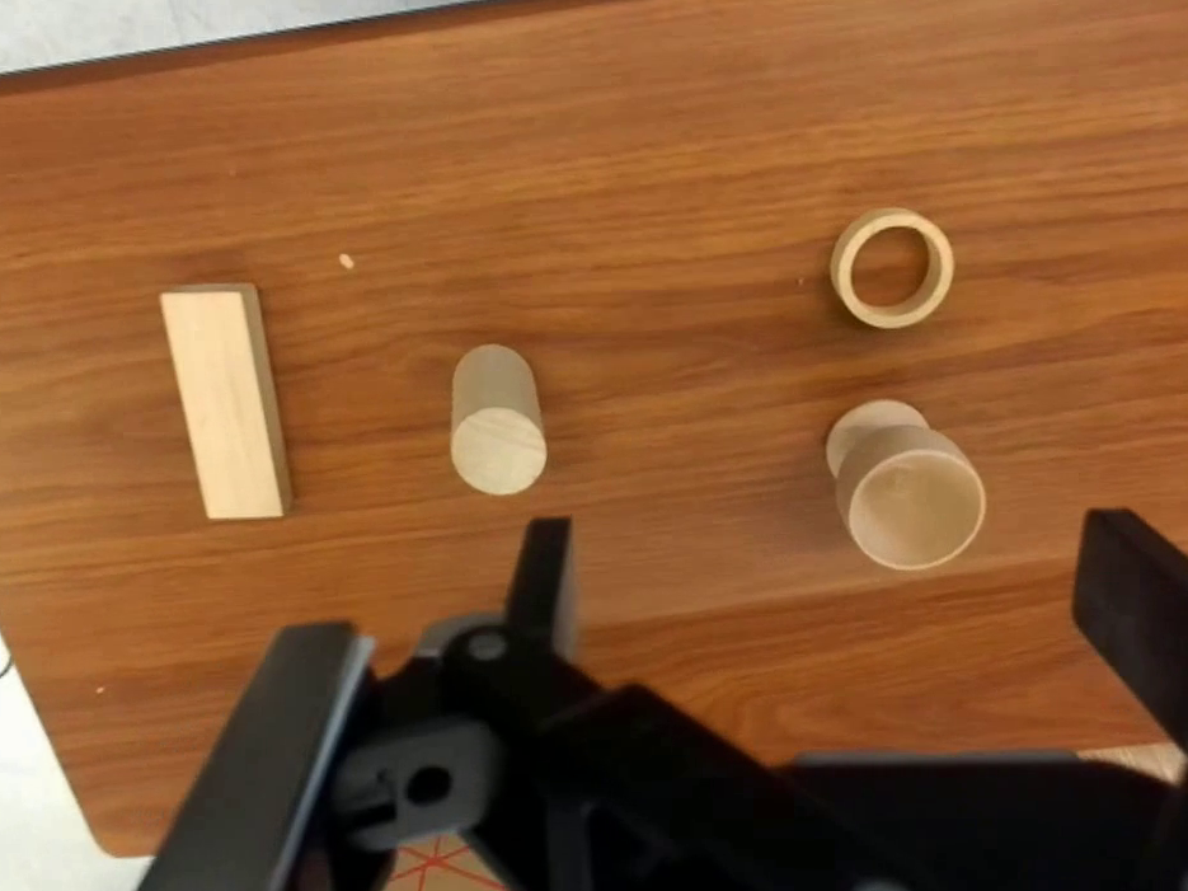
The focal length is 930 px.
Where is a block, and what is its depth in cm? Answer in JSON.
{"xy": [225, 404], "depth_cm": 35.5}
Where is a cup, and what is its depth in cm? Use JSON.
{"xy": [914, 506], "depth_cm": 34.0}
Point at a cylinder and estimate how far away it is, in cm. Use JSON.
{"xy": [498, 423], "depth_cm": 31.0}
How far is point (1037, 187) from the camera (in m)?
0.348
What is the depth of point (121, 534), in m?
0.399
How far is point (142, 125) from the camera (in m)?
0.336
